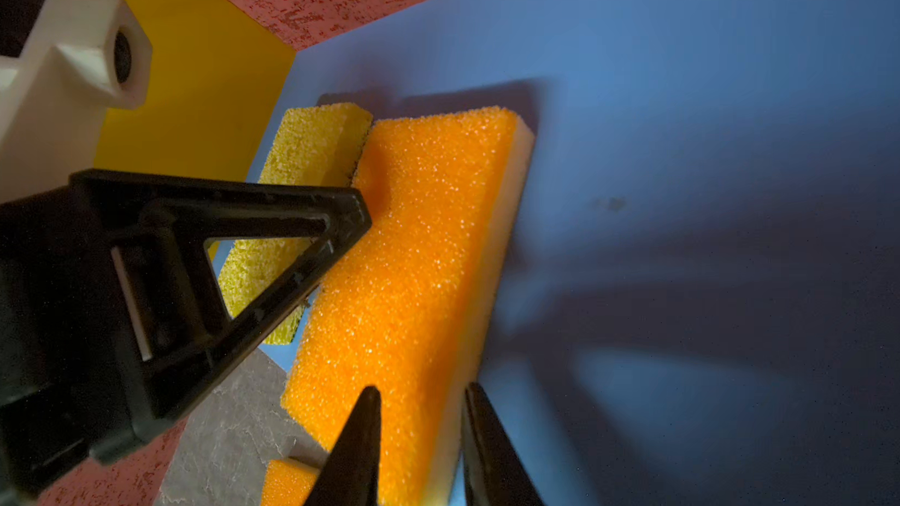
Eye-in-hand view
Alignment to the yellow sponge at (305, 150), two components please: lateral and vertical.

left: 6.4 cm, up: 1.7 cm

At what distance from the camera does the yellow sponge at (305, 150) appear?

about 21.1 cm

